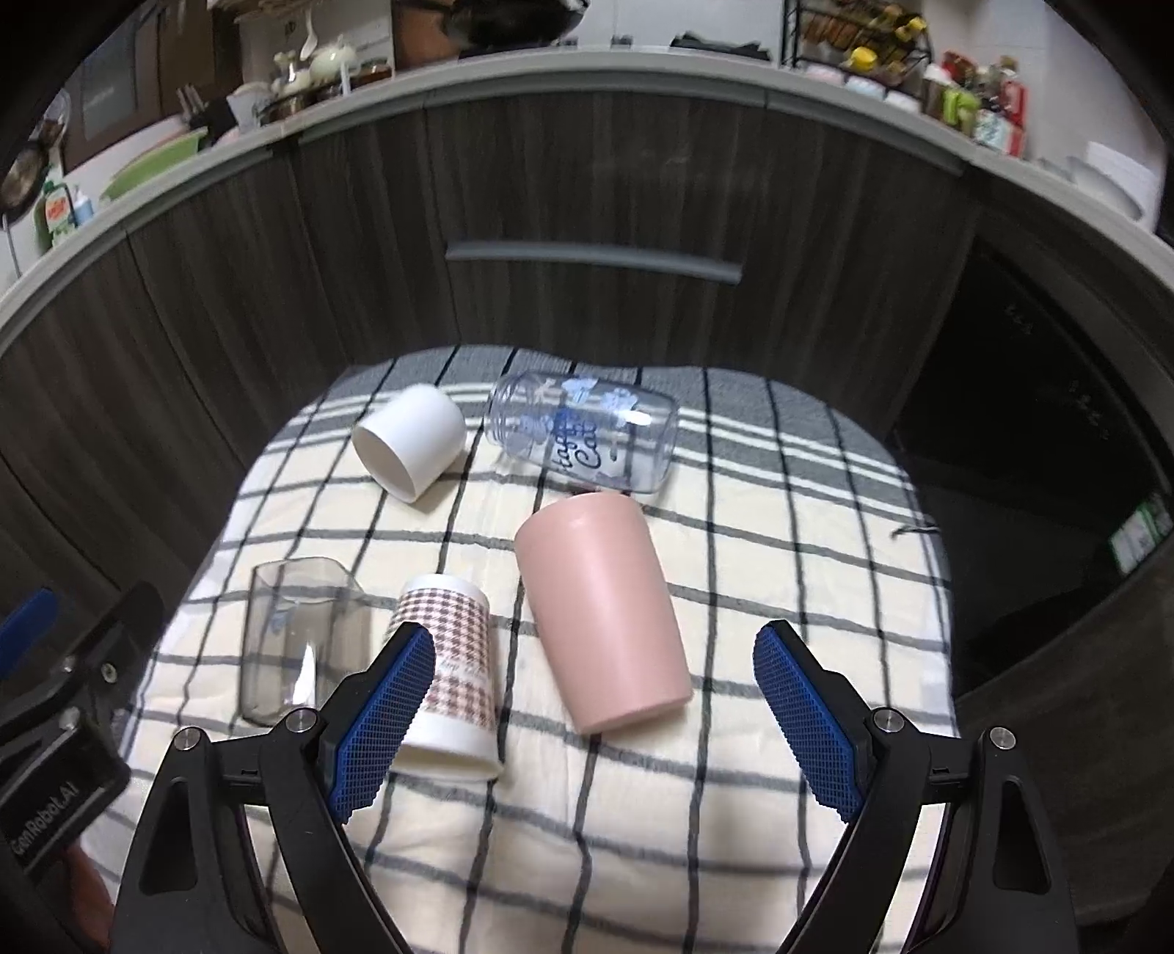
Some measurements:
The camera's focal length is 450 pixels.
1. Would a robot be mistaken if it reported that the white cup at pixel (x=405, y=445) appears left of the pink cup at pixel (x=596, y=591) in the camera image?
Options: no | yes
no
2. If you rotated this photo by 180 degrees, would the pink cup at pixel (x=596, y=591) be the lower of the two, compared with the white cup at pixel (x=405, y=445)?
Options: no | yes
no
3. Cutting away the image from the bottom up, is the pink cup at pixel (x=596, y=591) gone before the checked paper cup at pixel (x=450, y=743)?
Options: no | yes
no
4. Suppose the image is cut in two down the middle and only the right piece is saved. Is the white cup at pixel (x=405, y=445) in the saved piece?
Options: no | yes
no
